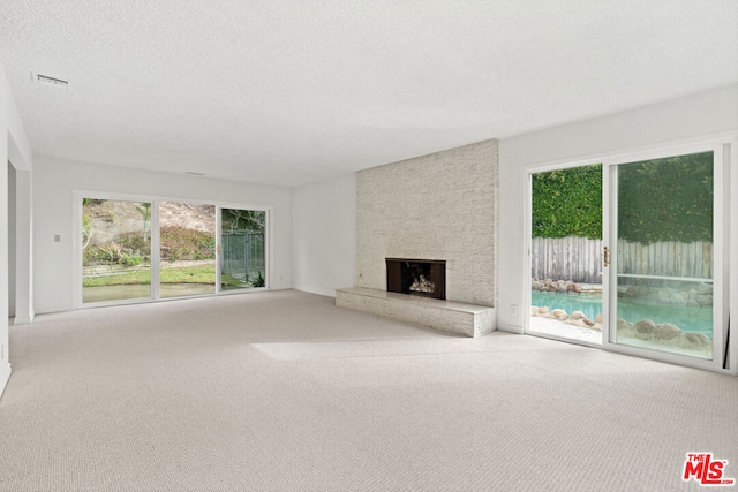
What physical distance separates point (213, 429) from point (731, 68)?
168 inches

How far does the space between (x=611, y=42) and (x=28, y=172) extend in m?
6.51

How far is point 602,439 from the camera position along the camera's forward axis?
6.61 ft

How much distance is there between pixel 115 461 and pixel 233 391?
2.93 feet

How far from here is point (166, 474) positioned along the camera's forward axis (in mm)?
1696

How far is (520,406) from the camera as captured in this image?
2428 mm

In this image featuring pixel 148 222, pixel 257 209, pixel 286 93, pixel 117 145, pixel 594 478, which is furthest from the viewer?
pixel 257 209

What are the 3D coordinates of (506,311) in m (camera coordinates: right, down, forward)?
(1.69, 0.81, 4.50)

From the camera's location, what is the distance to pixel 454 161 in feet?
16.5

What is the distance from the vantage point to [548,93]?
3.17 m

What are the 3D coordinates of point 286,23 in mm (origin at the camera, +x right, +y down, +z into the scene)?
(-485, -1308, 2158)

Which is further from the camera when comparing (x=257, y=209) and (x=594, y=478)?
(x=257, y=209)

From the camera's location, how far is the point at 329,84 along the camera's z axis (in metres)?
3.00

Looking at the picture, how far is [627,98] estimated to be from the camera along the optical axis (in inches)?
127

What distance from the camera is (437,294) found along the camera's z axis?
5324 mm

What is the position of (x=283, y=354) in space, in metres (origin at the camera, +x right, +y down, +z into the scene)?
(-0.82, 1.04, 3.52)

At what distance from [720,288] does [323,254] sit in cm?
598

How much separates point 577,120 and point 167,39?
148 inches

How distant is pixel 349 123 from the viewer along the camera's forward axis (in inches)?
157

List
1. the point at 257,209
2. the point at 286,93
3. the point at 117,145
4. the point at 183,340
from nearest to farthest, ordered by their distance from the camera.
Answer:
the point at 286,93 < the point at 183,340 < the point at 117,145 < the point at 257,209

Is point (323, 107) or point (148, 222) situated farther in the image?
point (148, 222)

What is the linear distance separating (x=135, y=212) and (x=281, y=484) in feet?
20.8
